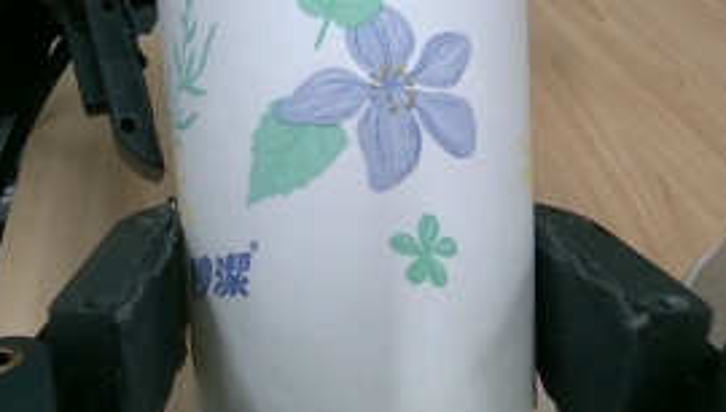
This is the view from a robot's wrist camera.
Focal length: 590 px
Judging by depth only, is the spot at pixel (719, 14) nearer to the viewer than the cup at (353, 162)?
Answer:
No.
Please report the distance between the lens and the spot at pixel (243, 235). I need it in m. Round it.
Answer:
0.08
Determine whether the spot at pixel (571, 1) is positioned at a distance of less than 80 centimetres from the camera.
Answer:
Yes.
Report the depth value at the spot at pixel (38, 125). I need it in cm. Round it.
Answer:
37
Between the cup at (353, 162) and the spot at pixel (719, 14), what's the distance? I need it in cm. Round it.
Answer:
45
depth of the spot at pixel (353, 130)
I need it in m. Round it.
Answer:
0.08
